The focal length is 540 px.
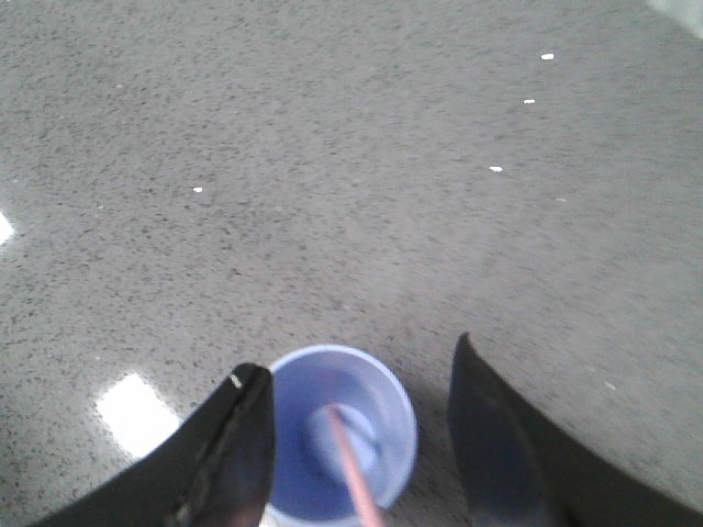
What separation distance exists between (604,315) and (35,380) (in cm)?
37.5

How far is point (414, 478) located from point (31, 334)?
26.7 centimetres

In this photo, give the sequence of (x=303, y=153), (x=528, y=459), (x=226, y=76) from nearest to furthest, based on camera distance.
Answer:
(x=528, y=459), (x=303, y=153), (x=226, y=76)

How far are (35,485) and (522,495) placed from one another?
1.141 feet

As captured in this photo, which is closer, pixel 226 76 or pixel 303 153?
pixel 303 153

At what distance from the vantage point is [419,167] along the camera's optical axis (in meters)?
0.409

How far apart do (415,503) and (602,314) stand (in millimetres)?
173

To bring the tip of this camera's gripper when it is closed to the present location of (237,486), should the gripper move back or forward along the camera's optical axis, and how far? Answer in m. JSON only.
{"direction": "back", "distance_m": 0.025}

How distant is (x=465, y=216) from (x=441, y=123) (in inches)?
3.23

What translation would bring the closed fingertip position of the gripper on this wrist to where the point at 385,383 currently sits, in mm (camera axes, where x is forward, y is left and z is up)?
(137, -14, -30)

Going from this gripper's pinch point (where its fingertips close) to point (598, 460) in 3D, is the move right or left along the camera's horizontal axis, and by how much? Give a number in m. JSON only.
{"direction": "right", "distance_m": 0.031}

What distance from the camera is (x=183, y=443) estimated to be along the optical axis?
0.081m

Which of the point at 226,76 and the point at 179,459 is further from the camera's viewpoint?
the point at 226,76

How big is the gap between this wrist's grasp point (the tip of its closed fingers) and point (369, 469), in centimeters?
22.6

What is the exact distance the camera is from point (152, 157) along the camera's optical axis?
0.417 metres

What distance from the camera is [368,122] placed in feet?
1.396

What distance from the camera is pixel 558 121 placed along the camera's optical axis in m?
0.422

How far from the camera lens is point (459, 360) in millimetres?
109

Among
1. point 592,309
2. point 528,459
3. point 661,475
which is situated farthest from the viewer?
point 592,309

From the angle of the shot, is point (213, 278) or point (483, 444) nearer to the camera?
point (483, 444)

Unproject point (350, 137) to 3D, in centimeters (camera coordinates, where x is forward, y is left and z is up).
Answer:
(42.0, -0.2, 8.8)

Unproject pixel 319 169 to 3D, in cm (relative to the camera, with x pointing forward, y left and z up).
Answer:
(41.0, 2.2, 6.2)

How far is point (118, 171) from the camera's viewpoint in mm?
412

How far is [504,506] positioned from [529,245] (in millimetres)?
319

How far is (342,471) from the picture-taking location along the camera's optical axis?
0.325m

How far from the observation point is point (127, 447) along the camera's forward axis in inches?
13.23

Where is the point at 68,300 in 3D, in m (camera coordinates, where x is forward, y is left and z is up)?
(0.373, 0.191, -0.034)
